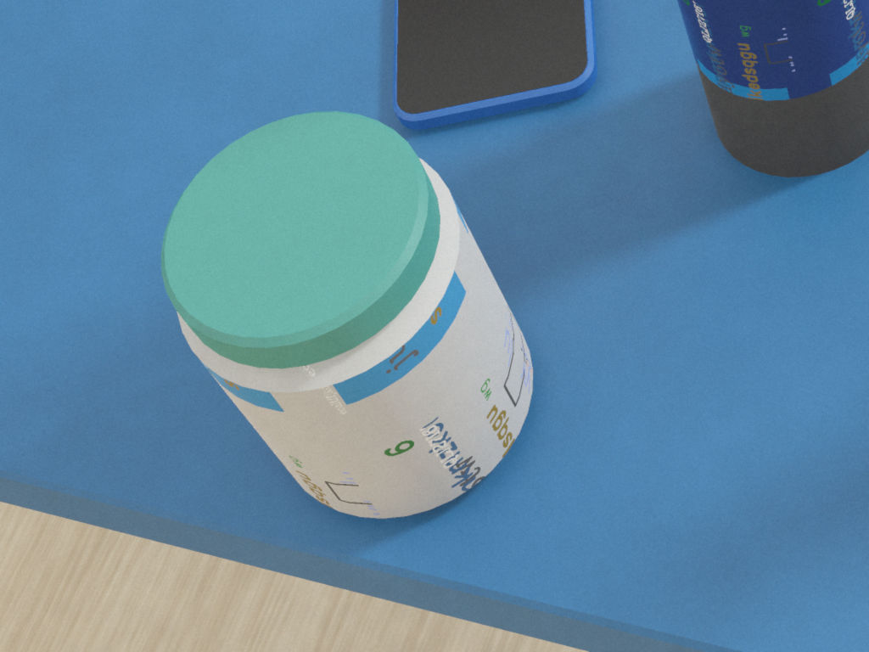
Checking: how far is the surface at (x=794, y=135) from the jar at (x=349, y=313)? -> It comes to 17.1 centimeters.
which is nearer, the surface at (x=794, y=135) or the jar at (x=349, y=313) -> Should be the jar at (x=349, y=313).
How far is the surface at (x=185, y=397) from me, looking through this camera? -> Its depth is about 61.8 centimeters.
Can you tell how far the surface at (x=569, y=56) is from the camera? -> It's 63.5 centimeters away.
